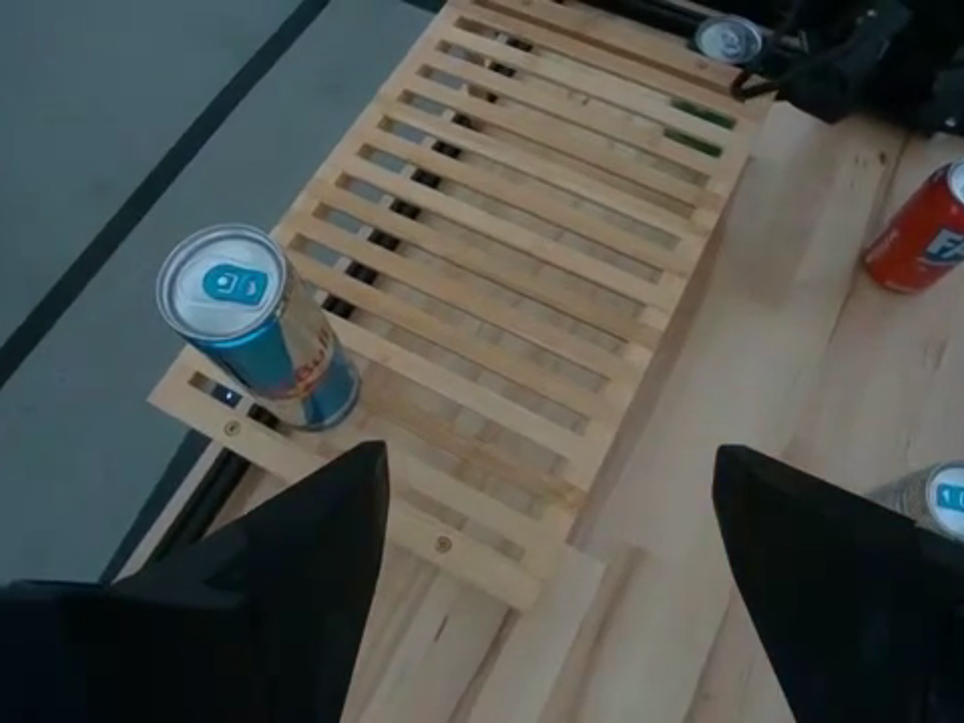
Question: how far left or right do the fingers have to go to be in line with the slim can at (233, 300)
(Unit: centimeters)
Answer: 11.7 to the left

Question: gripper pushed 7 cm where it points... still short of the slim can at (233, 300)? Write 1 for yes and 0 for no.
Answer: 1

